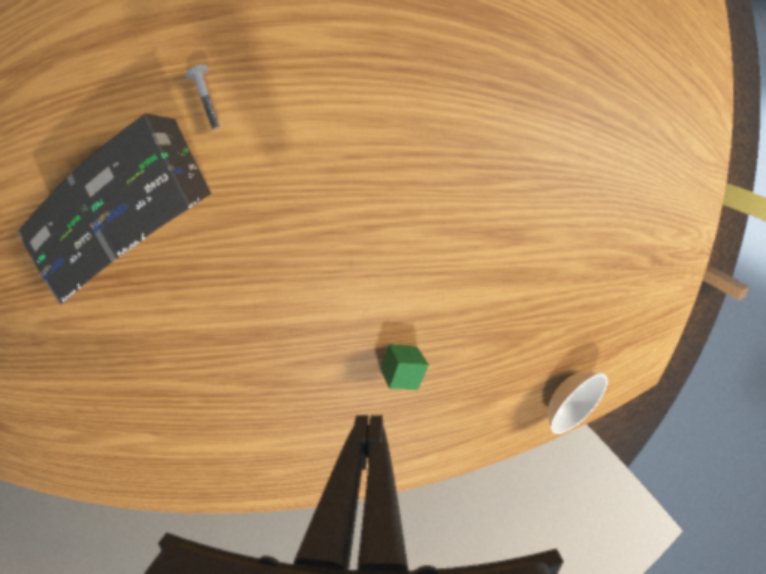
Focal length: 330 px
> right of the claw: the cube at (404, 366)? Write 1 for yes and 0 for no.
1
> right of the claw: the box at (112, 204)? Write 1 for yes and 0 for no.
0
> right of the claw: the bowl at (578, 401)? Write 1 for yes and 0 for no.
1
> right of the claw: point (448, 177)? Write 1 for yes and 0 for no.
1
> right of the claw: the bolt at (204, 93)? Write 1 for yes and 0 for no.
0
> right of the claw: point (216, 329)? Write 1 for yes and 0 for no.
0
